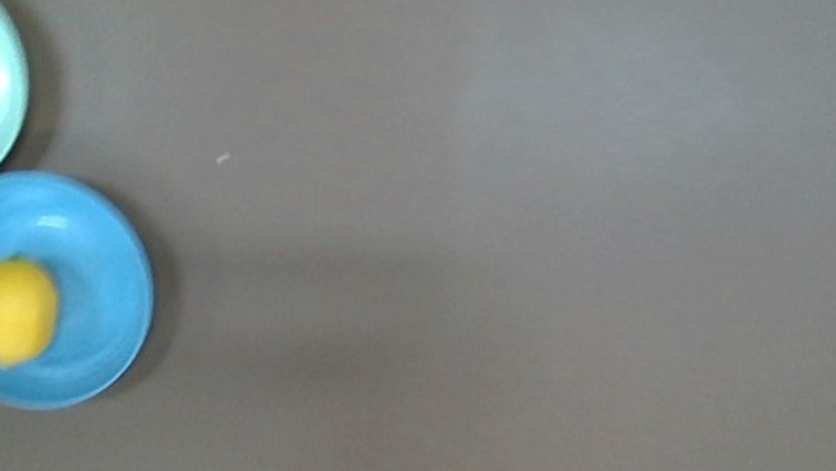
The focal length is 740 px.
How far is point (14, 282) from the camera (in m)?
0.58
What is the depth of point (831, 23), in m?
0.60
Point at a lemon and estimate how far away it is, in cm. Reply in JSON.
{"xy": [12, 311], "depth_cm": 57.4}
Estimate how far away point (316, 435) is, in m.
0.65
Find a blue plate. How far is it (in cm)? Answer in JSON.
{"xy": [100, 270], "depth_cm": 62.6}
